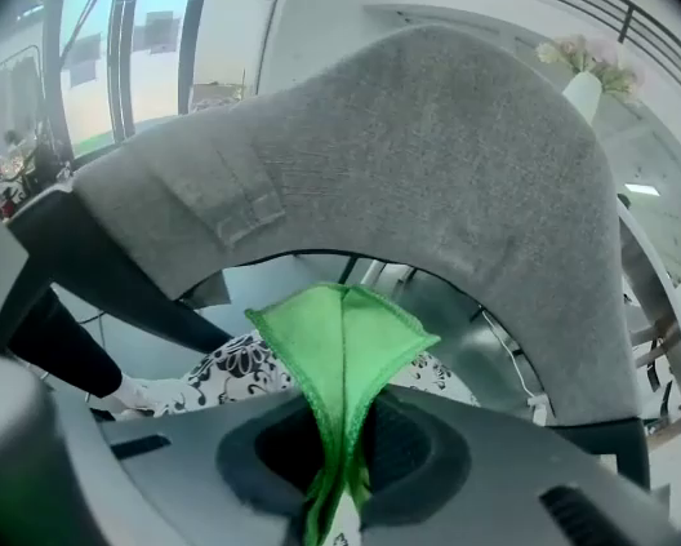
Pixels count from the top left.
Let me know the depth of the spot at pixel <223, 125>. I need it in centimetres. 13.4
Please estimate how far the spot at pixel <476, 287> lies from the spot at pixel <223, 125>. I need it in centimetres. 31.9
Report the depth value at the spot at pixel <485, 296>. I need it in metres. 0.212
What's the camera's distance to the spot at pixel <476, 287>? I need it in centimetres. 21.5
